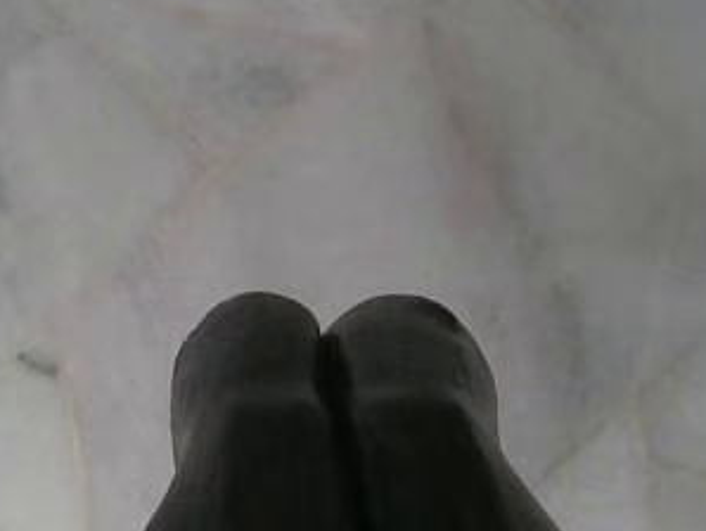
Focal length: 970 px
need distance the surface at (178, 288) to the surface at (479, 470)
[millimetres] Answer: 593
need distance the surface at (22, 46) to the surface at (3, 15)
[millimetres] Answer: 27
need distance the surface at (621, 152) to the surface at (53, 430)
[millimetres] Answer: 425
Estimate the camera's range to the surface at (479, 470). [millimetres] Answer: 68
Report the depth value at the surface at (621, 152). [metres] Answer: 0.653
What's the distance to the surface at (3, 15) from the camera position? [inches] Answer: 26.1
